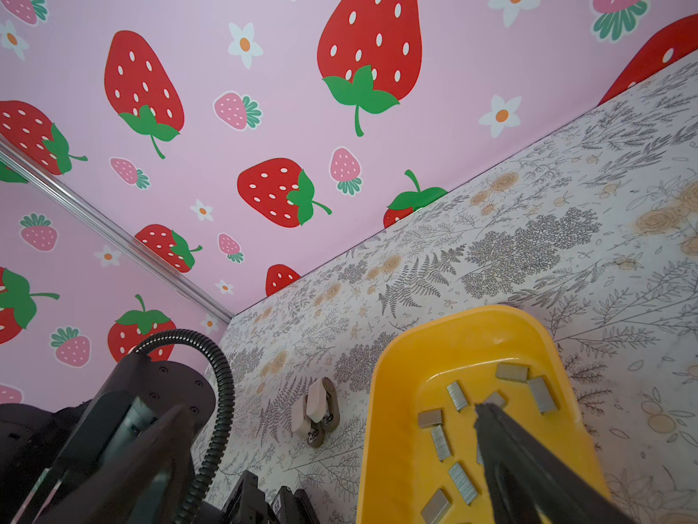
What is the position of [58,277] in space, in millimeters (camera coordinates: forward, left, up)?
(690, 721, -37)

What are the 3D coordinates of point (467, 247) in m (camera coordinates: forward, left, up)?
(0.435, -0.171, 0.020)

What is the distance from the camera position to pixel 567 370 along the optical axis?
10.36 inches

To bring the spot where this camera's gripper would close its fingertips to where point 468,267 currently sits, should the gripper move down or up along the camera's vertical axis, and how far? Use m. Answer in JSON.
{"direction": "up", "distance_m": 0.042}

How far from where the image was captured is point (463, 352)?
0.32 m

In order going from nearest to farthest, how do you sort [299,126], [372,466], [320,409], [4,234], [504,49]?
1. [372,466]
2. [320,409]
3. [504,49]
4. [299,126]
5. [4,234]

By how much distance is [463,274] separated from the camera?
1.346 feet

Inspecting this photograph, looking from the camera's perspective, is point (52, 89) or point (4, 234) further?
point (4, 234)

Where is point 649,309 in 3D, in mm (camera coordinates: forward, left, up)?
(251, -243, -36)

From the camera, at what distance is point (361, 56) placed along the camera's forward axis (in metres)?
0.47

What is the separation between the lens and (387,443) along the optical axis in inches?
11.04

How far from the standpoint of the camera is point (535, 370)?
275 millimetres

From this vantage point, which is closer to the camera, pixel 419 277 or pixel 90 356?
pixel 419 277

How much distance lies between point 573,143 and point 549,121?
89 mm

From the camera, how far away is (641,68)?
42.9 cm

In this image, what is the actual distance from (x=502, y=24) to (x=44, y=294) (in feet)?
3.43

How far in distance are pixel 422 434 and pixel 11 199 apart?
101.4 centimetres

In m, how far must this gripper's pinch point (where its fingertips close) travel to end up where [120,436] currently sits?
0.17

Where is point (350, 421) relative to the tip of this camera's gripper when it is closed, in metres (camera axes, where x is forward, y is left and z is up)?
(0.288, -0.007, -0.144)

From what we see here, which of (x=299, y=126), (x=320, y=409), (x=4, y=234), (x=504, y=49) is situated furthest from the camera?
(x=4, y=234)

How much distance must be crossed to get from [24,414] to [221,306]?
814 millimetres

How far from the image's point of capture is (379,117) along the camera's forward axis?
0.53m

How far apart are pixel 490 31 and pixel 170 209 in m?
0.77

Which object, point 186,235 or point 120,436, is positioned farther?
point 186,235

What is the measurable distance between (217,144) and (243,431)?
53.5cm

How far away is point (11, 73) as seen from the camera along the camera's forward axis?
0.57 meters

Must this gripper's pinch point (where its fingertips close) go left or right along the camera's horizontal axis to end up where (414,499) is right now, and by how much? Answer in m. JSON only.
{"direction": "right", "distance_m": 0.063}
